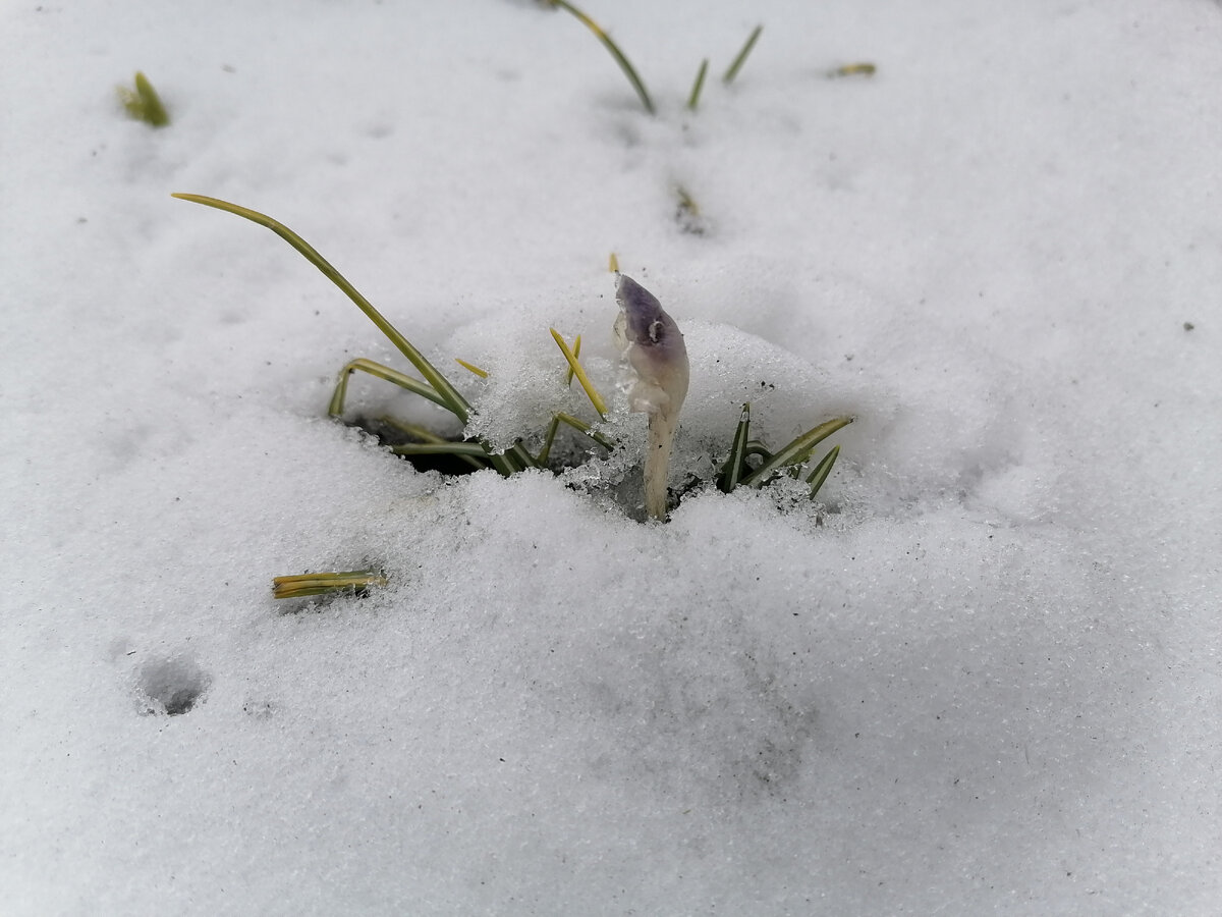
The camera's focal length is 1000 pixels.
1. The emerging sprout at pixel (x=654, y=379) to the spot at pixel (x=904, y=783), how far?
about 115 millimetres
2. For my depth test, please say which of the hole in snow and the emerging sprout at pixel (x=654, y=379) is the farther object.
the hole in snow
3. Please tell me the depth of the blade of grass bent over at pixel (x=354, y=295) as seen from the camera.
about 260 millimetres
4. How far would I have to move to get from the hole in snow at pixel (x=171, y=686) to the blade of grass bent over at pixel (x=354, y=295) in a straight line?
about 110 millimetres
